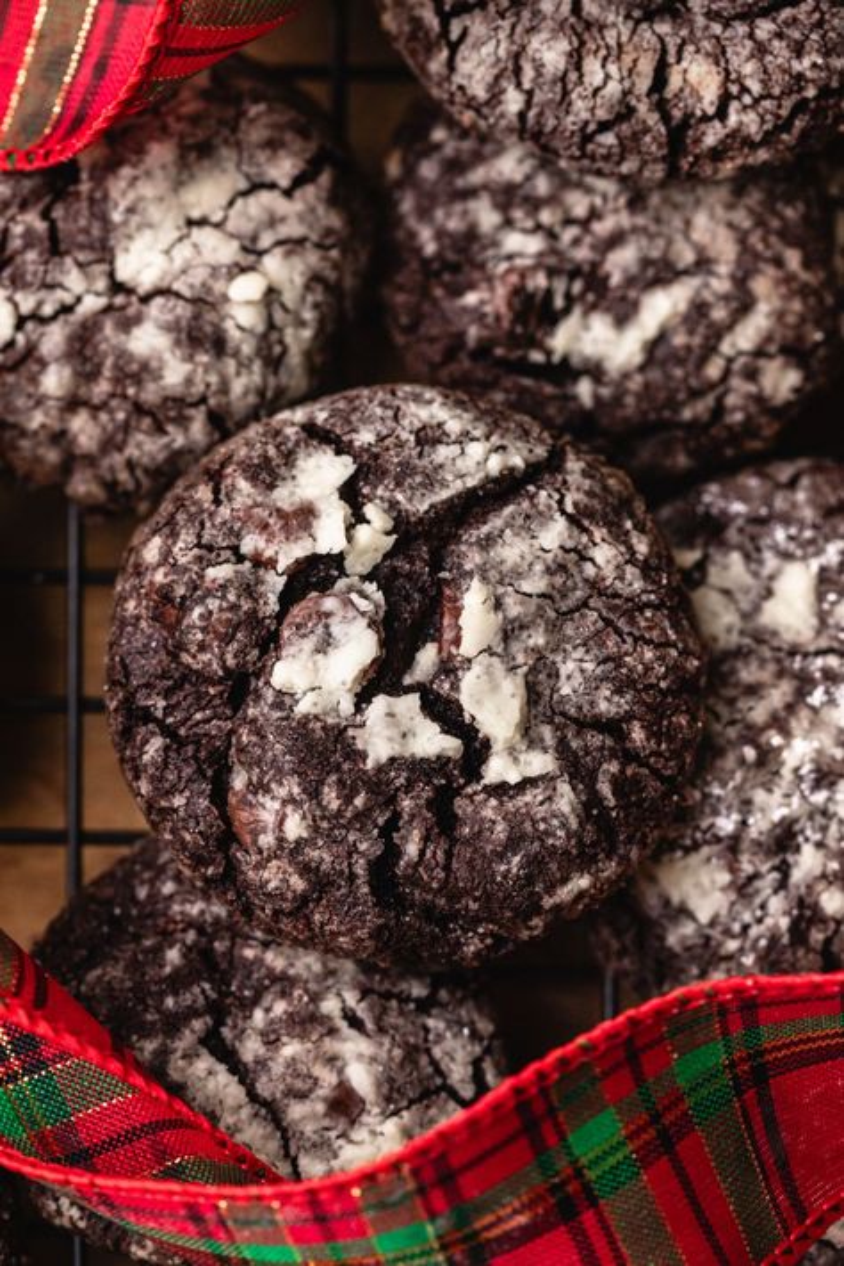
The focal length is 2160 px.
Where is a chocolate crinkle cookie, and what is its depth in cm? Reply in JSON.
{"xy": [401, 675], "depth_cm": 24.5}
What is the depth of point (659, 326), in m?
0.27
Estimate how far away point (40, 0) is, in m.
0.25
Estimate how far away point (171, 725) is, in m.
0.25
